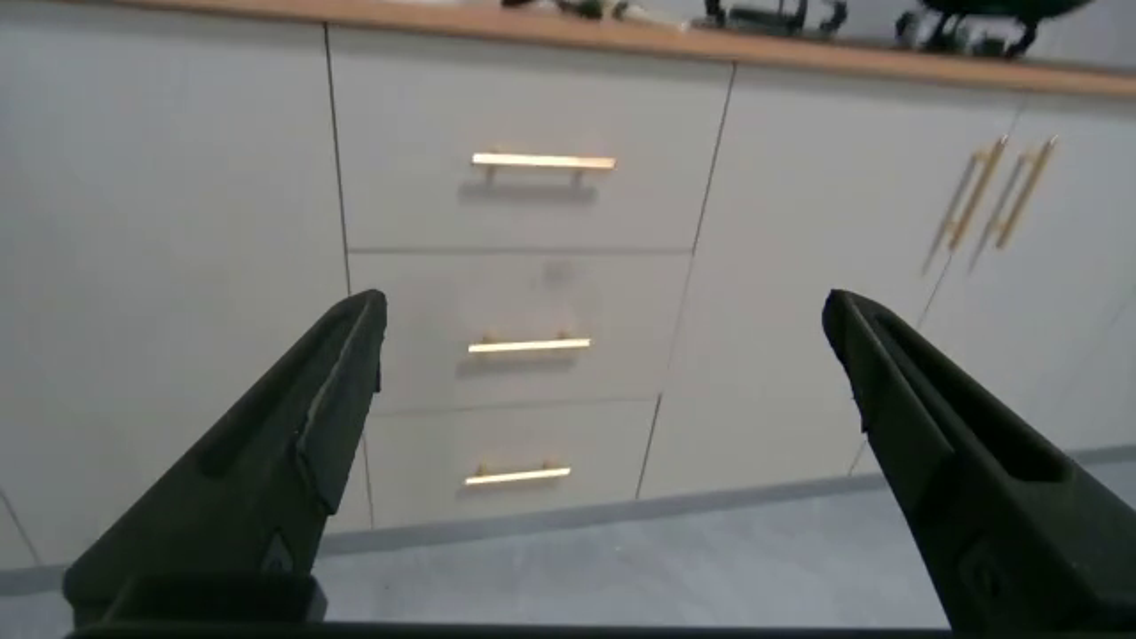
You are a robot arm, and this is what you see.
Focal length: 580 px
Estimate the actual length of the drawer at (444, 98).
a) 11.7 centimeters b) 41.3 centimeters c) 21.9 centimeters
b) 41.3 centimeters
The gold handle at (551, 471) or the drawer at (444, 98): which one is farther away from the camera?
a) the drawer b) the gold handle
b) the gold handle
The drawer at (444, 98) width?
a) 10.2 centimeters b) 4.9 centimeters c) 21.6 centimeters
c) 21.6 centimeters
